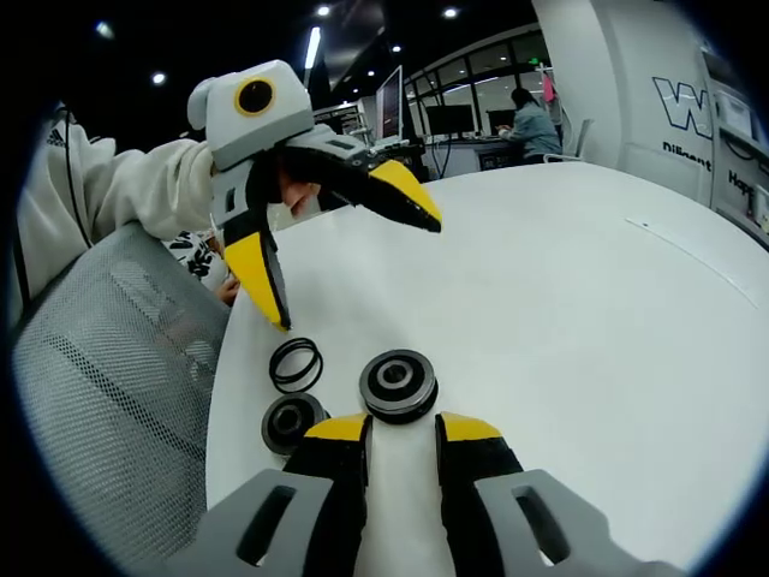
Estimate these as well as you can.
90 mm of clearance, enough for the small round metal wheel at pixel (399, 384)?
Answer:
yes
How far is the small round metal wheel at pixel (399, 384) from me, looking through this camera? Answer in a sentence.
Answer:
The small round metal wheel at pixel (399, 384) has a depth from the camera of 0.126 m.
